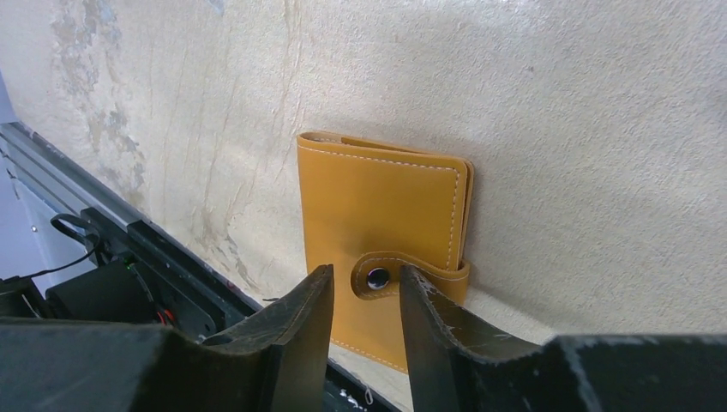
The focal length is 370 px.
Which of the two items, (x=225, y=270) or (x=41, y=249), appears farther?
(x=41, y=249)

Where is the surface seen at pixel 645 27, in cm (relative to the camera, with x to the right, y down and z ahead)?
(7.0, -4.7, 9.4)

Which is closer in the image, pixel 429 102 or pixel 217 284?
pixel 429 102

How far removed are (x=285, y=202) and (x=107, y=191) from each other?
233 mm

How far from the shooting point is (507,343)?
0.237 feet

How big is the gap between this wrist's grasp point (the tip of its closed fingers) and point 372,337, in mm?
42

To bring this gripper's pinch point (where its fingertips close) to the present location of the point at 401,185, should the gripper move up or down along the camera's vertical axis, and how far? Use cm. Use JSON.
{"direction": "up", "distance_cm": 3.6}

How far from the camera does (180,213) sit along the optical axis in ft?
0.88

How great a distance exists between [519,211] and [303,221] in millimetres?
92

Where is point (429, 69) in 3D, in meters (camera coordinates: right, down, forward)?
(0.021, -0.049, 0.129)

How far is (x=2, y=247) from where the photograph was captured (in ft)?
1.57

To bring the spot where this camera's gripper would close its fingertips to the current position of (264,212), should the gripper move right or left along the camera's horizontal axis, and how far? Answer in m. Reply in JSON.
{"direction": "left", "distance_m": 0.058}

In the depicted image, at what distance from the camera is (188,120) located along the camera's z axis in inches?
8.68

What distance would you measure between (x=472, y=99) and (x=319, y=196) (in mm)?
73

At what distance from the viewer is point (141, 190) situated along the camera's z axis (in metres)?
0.29

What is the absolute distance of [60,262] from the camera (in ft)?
1.60

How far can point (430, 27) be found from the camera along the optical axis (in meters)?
0.12

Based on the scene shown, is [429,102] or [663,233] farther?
[429,102]

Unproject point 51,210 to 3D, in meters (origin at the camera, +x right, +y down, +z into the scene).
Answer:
(-0.372, -0.001, 0.428)

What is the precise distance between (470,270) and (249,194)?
5.15 inches

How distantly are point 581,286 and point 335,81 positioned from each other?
0.12 m

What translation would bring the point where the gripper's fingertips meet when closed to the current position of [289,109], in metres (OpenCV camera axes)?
(-0.036, -0.073, 0.024)

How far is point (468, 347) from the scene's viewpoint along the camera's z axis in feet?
0.23

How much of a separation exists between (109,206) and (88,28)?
15.3 cm

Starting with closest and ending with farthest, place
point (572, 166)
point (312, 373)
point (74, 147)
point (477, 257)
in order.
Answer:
point (312, 373)
point (572, 166)
point (477, 257)
point (74, 147)

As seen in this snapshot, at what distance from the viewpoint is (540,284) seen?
13.5 centimetres

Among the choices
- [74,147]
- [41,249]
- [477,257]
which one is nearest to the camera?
[477,257]
